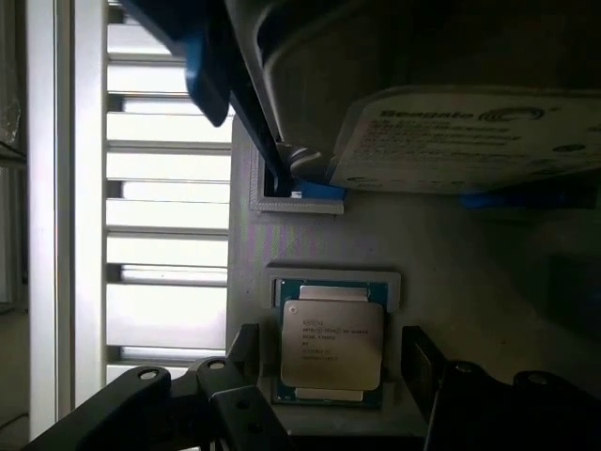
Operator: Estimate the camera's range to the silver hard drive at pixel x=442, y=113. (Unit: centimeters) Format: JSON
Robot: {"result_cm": 5.1}
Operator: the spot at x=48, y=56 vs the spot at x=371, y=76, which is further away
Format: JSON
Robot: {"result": "spot at x=48, y=56"}
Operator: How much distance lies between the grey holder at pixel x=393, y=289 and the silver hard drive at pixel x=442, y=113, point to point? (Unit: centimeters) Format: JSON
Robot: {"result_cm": 11.5}
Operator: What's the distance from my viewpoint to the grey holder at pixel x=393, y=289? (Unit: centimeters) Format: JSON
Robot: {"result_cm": 15.6}
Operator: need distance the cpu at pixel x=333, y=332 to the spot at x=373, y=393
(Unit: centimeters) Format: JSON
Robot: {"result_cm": 3.2}
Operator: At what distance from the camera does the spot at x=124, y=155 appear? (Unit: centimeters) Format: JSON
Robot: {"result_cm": 17.4}
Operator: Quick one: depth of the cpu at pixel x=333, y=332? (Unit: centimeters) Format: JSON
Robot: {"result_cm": 15.4}
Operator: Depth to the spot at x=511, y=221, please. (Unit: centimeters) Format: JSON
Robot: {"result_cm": 16.3}
